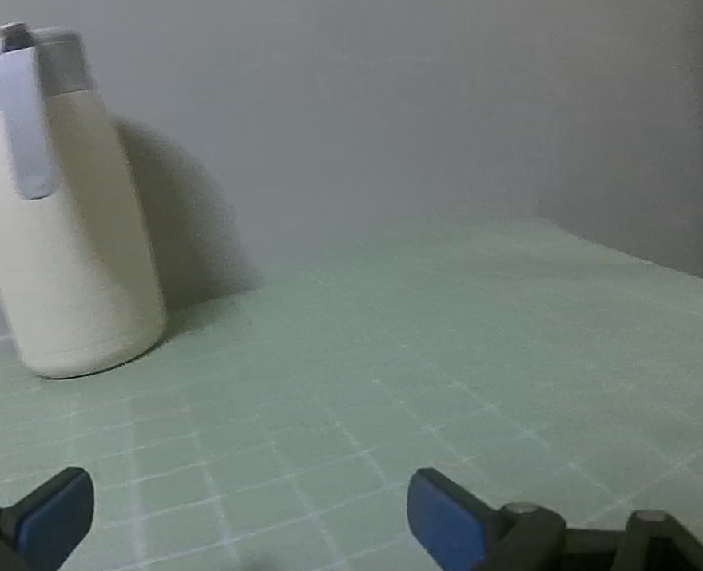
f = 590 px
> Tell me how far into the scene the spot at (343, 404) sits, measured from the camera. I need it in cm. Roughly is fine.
The depth of the spot at (343, 404) is 34 cm.
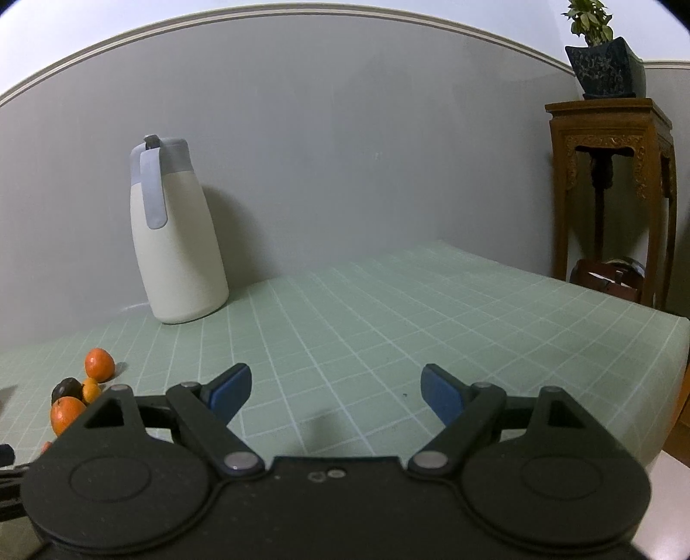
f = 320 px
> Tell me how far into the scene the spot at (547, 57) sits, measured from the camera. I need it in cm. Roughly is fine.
The depth of the spot at (547, 57) is 66 cm.
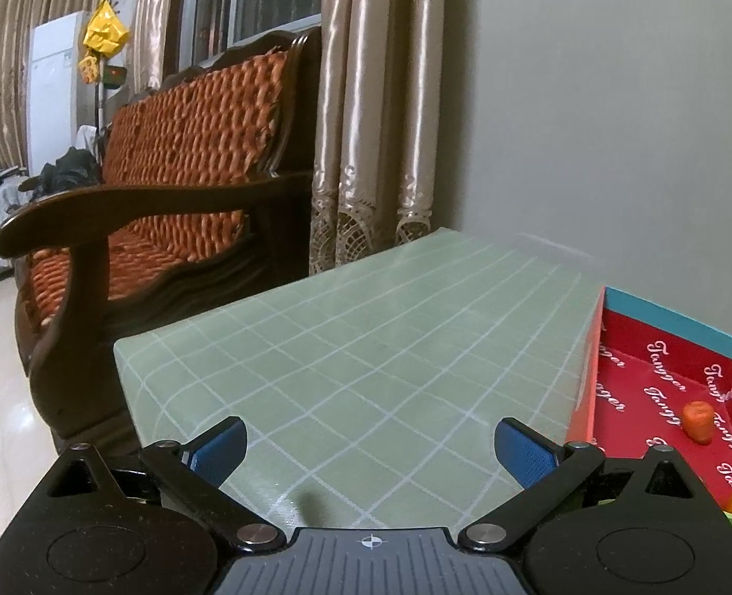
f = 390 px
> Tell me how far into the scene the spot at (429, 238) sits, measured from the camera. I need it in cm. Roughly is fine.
The depth of the spot at (429, 238) is 59 cm.
